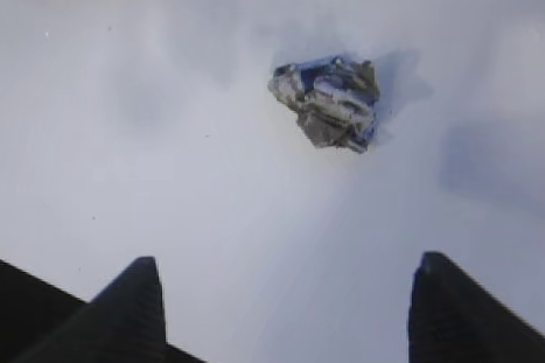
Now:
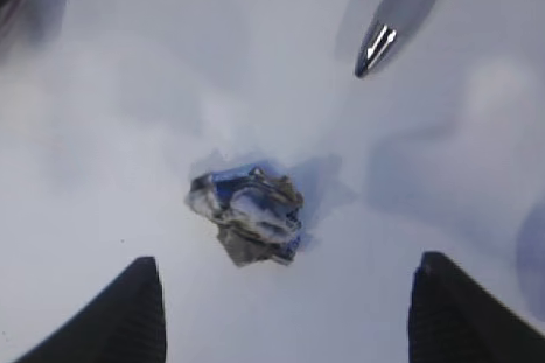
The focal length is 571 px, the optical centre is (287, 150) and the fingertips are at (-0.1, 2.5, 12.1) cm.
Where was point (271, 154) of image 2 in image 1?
[352, 47]
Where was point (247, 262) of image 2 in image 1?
[326, 143]
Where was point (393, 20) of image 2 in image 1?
out of view
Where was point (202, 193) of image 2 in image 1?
[286, 76]
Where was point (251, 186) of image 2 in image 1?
[332, 74]
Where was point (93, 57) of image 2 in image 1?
out of view
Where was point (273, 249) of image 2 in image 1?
[349, 135]
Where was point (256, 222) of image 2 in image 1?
[338, 101]
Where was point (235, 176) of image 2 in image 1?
[316, 65]
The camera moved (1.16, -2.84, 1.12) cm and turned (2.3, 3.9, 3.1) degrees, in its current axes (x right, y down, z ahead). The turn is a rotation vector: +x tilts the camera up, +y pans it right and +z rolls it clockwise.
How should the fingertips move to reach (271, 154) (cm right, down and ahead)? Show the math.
In image 1: (352, 47)
Lens distortion: small
With the camera's turn undone = (352, 47) rotated by (-2.3, -3.9, -3.1) degrees = (308, 69)
Shift in y = 69 - 154 = -85 px
Pixels from centre = 69 - 150 = -81 px
Depth = (focal length · move down - pixels from centre · move ahead) / shift = (571 · (-2.84) - (-81) · 1.12) / (-85) = (-1621.64 - (-90.72)) / (-85) = -1530.92 / (-85) = 18.0 cm
Right of the camera = (x - centre x) · depth / focal length = (271 - 287) · 18.0 / 571 = -0.5 cm
Down from the camera = (y - centre y) · depth / focal length = (154 - 150) · 18.0 / 571 = 0.1 cm
From the fingertips = (right, down, depth) - fingertips = (-0.5, 0.1, 18.0) - (-0.1, 2.5, 12.1) = (-0.4, -2.4, 5.9) cm
Would closing now pinch that exact spot? no
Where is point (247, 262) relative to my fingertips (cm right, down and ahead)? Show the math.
In image 1: (326, 143)
Lens distortion: small
With the camera's turn undone = (326, 143) rotated by (-2.3, -3.9, -3.1) degrees = (287, 165)
Shift in y = 165 - 262 = -97 px
Pixels from centre = 165 - 150 = 15 px
Depth = (focal length · move down - pixels from centre · move ahead) / shift = (571 · (-2.84) - 15 · 1.12) / (-97) = (-1621.64 - 16.8) / (-97) = -1638.44 / (-97) = 16.9 cm
Right of the camera = (x - centre x) · depth / focal length = (247 - 287) · 16.9 / 571 = -1.2 cm
Down from the camera = (y - centre y) · depth / focal length = (262 - 150) · 16.9 / 571 = 3.3 cm
From the fingertips = (right, down, depth) - fingertips = (-1.2, 3.3, 16.9) - (-0.1, 2.5, 12.1) = (-1.1, 0.8, 4.8) cm
Would closing now pinch that exact spot? no
